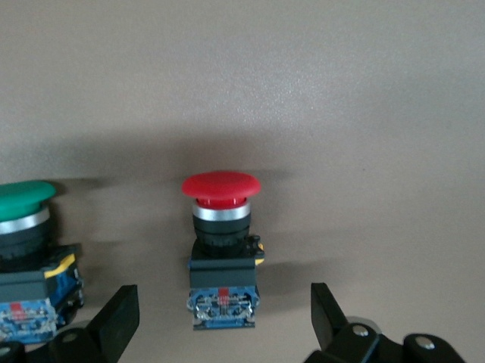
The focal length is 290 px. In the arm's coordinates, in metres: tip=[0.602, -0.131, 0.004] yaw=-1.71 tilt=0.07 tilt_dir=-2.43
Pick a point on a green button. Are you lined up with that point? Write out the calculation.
Green button: at (23, 249)
Where the gripper would land: (224, 289)
Gap right in the image ≈ -0.097 m
Gap up in the image ≈ 0.032 m
Image right, in the arm's axes = (cos(yaw), sin(yaw)) = (cos(-1.71), sin(-1.71)) = (-0.139, -0.990)
Image up, in the arm's axes = (-sin(yaw), cos(yaw)) = (0.990, -0.139)
Move = gap right · image right + gap up · image up = -0.097 · (-0.139, -0.990) + 0.032 · (0.990, -0.139) = (0.045, 0.092) m
New position = tip + move = (0.602, -0.131) + (0.045, 0.092) = (0.647, -0.039) m
Distance to move = √(0.045² + 0.092²) = 0.102 m
Lined up (within 0.02 m)? 0.102 ≥ 0.02, so no
